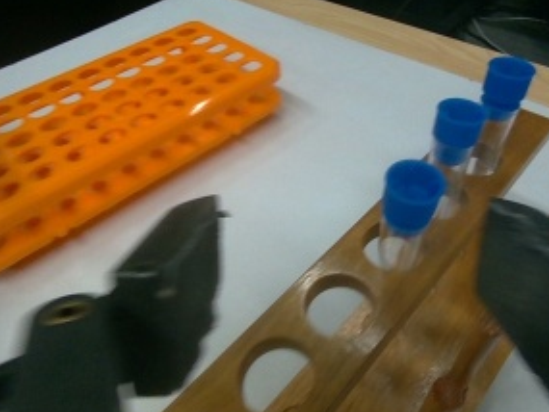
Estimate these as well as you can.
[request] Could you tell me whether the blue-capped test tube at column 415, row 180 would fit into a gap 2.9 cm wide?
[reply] yep
